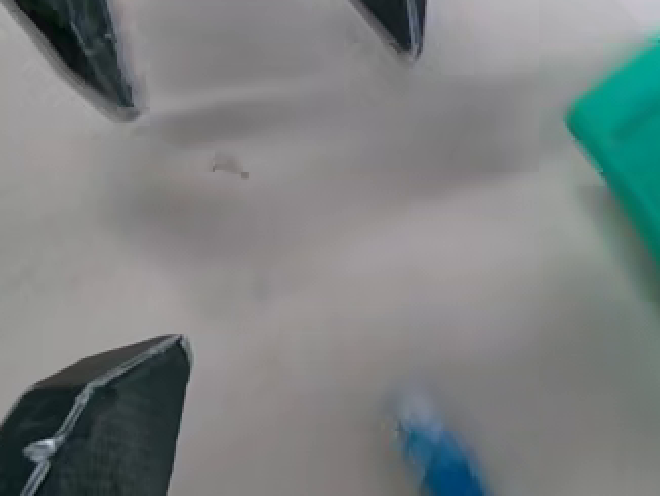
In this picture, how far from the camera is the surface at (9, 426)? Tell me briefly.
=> 73 mm from the camera.
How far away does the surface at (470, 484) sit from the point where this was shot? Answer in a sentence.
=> The surface at (470, 484) sits about 169 mm away.
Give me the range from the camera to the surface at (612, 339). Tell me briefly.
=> Approximately 202 mm.
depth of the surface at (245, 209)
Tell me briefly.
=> About 209 mm from the camera.
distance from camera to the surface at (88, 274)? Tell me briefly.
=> About 190 mm.
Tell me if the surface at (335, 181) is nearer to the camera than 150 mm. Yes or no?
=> No
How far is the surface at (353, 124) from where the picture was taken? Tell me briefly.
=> Around 234 mm.
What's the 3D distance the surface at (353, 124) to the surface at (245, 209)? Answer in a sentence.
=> My estimate is 46 mm.
